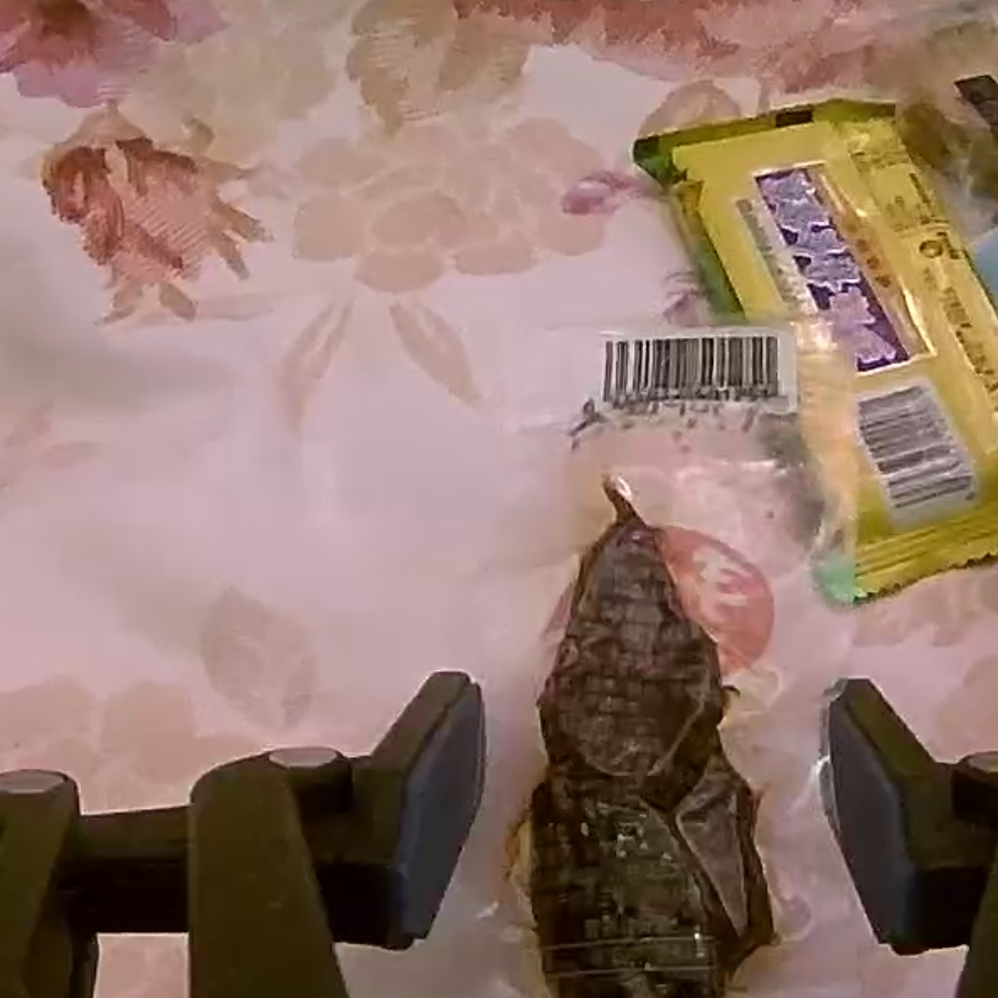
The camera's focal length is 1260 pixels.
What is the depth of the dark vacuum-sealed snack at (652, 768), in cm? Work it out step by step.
True size ≈ 2.2 cm
Opposite edges: (537, 785), (728, 757)
Size in pixels = √((728 − 537)² + (785 − 757)²) = 193 px
Distance from the camera = focal length × true size / size in pixels = 1260 × 2.2 / 193 = 14.4 cm
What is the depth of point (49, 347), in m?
0.223
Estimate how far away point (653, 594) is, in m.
0.157
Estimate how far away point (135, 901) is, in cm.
8.8
